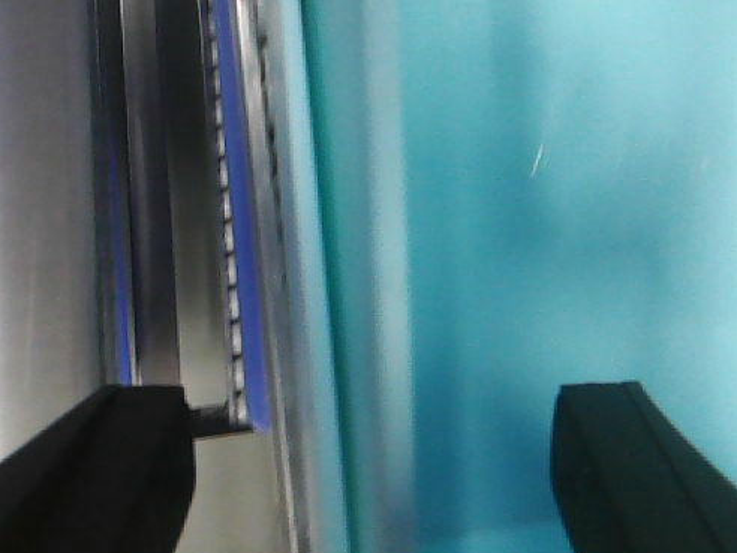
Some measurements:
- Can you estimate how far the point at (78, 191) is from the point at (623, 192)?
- 14.9 cm
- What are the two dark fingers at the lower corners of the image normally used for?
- They are normally used for grasping and holding objects.
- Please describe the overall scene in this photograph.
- The right side of the view is filled by a smooth, glossy turquoise surface with a raised, rounded rim running from top to bottom. To its left are greyish metallic-looking strips and bright blue strips, one of them beside a row of small pale marks. Two dark, blurred gripper fingers protrude into the lower left and lower right corners.
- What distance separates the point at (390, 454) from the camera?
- 11.5 cm
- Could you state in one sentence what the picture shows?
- The picture is a blurry close-up of a shiny turquoise surface beside grey and blue strips, with two dark gripper fingers in the lower corners.
